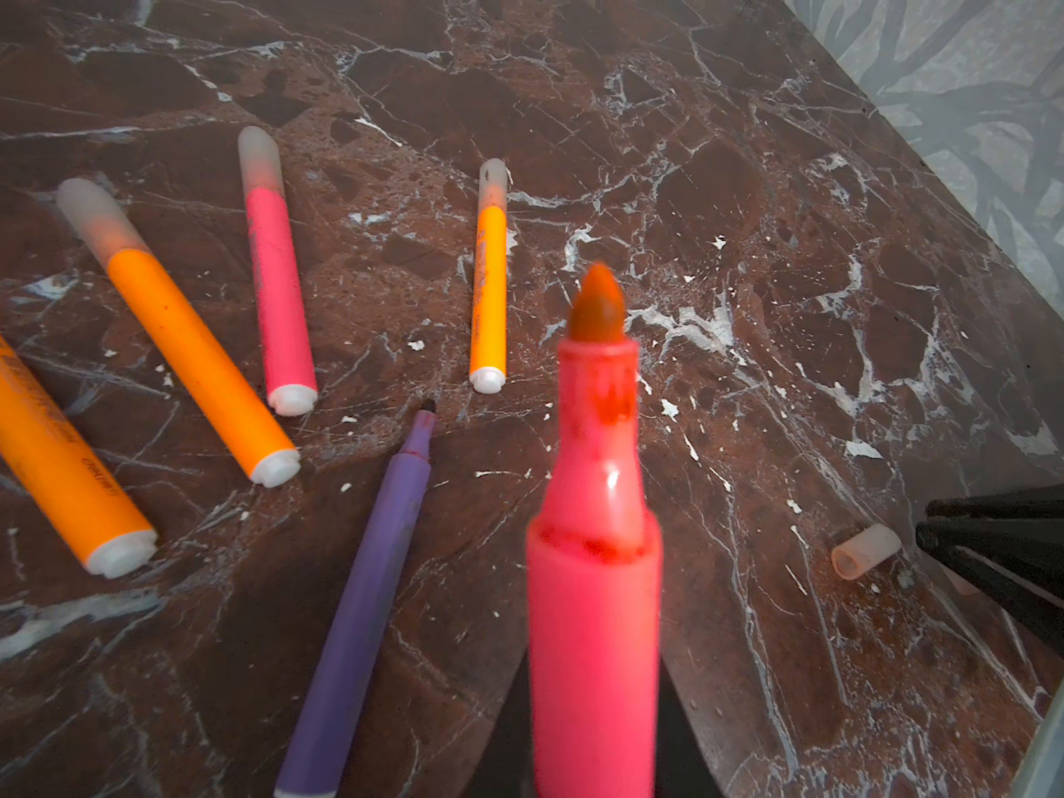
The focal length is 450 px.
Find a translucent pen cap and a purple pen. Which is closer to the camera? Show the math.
Translucent pen cap: at (94, 214), depth: about 16.4 cm
Purple pen: at (316, 757), depth: about 6.3 cm
Depths: 6.3 < 16.4
Answer: purple pen
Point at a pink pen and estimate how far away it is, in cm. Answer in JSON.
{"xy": [280, 308], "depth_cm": 17.2}
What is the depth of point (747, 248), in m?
0.33
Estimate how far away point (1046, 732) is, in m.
0.23
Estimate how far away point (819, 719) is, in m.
0.07
